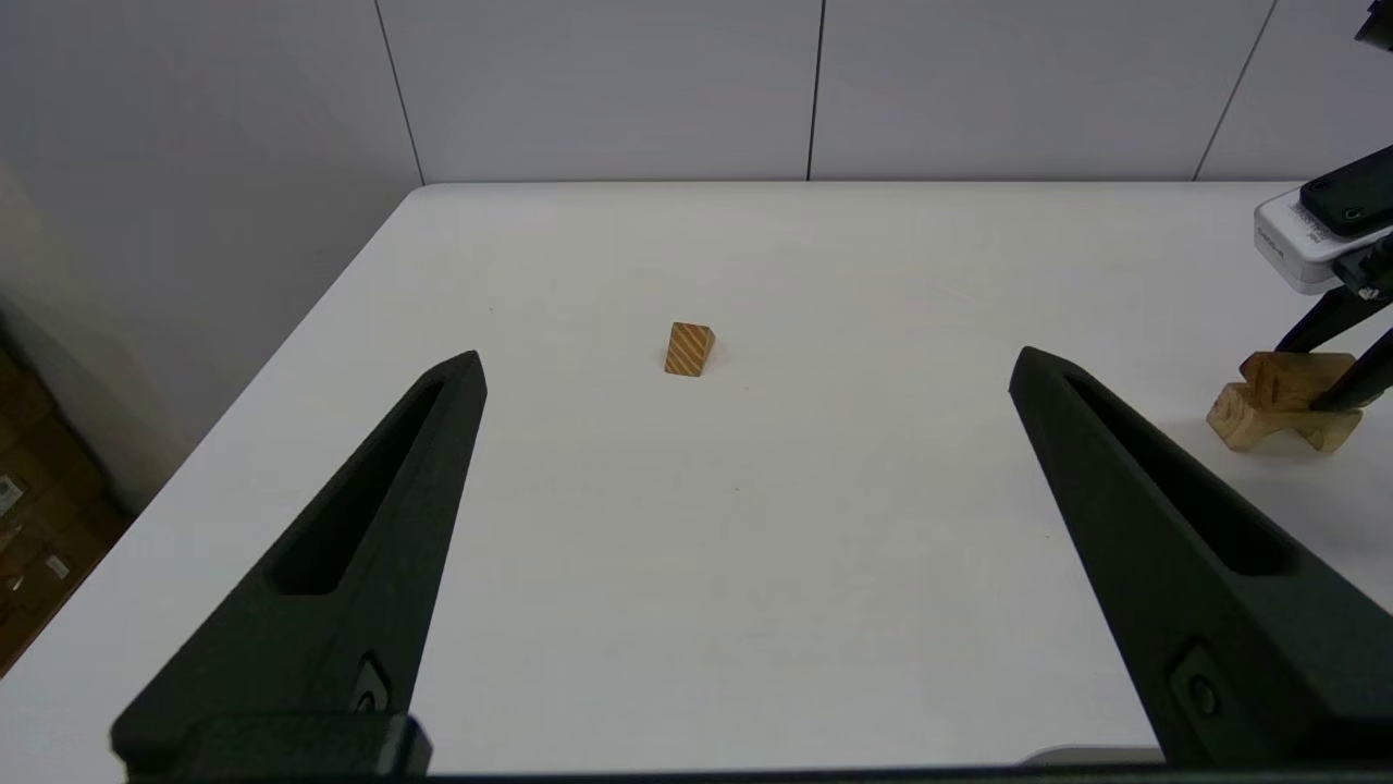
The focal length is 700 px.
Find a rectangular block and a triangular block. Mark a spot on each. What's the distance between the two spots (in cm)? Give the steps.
Rectangular block: at (1293, 375), depth ≈ 38.2 cm
Triangular block: at (688, 347), depth ≈ 46.6 cm
Offset in the image plane ≈ 33.5 cm
Depth offset = 46.6 − 38.2 = 8.4 cm
Total distance = √(offset in the image plane² + depth offset²) = √(33.5² + 8.4²) = 34.5 cm
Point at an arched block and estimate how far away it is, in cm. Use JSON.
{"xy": [1240, 418], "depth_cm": 39.5}
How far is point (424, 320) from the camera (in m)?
0.517
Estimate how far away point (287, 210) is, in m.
0.743
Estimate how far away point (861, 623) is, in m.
0.321
